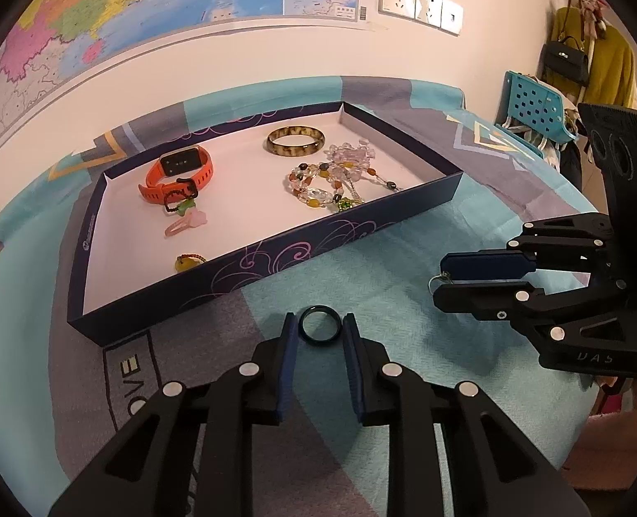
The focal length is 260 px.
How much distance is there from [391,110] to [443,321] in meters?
0.35

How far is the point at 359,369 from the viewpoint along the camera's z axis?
0.268 ft

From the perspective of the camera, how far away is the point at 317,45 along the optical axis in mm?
300

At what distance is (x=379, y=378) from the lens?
76 mm

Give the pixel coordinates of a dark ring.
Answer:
(318, 327)

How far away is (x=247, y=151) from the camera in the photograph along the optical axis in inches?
9.47

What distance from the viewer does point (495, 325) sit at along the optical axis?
0.13m

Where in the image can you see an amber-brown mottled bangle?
[296,140]

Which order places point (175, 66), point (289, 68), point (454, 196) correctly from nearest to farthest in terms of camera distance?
point (454, 196)
point (175, 66)
point (289, 68)

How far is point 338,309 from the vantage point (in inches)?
5.40

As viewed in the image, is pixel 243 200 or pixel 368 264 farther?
pixel 243 200

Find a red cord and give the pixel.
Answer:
(188, 261)

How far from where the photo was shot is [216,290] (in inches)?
5.19

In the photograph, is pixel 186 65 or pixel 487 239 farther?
pixel 186 65

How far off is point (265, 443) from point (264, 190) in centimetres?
17.6

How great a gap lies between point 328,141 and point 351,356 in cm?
23.6

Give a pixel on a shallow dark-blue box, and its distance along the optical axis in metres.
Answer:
(316, 248), 0.152 metres

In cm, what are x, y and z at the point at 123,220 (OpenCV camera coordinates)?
(-17.3, -3.3, 17.4)

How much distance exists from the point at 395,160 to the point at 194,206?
0.20 m

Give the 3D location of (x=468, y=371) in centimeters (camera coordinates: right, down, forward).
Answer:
(8.2, 6.2, 11.2)

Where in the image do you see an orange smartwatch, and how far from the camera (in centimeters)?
(179,169), 21.3 centimeters

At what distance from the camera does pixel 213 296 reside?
13.4 cm

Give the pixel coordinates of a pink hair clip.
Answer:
(184, 225)
